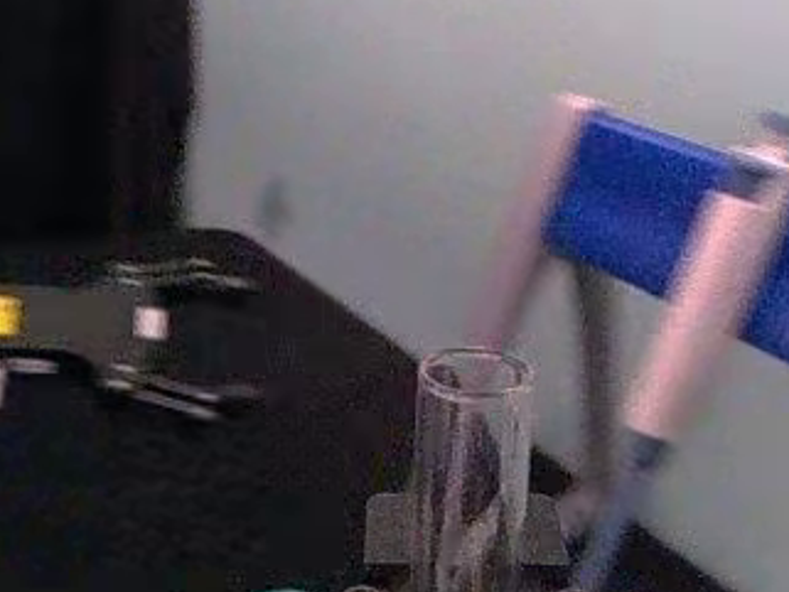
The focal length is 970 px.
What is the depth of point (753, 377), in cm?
53.1
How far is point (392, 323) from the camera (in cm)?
82.2
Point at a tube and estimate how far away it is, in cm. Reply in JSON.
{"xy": [475, 394], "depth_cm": 13.7}
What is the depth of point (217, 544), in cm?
54.6
